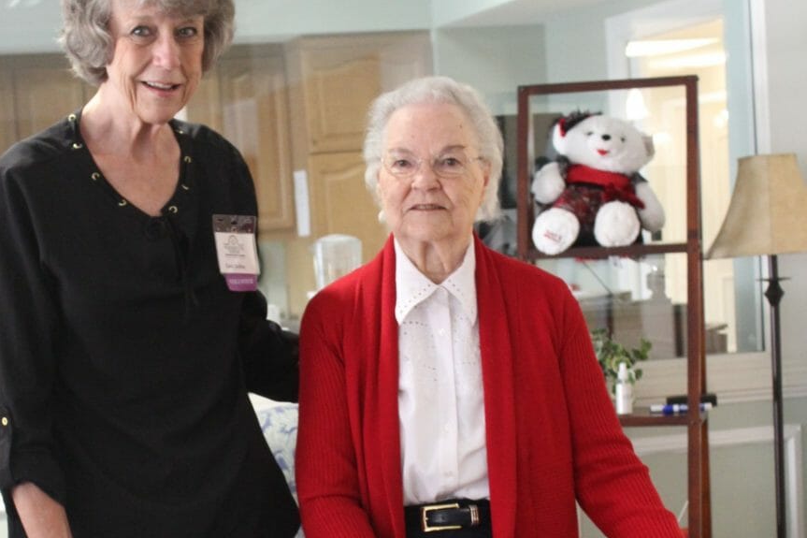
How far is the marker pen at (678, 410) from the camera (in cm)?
303.9
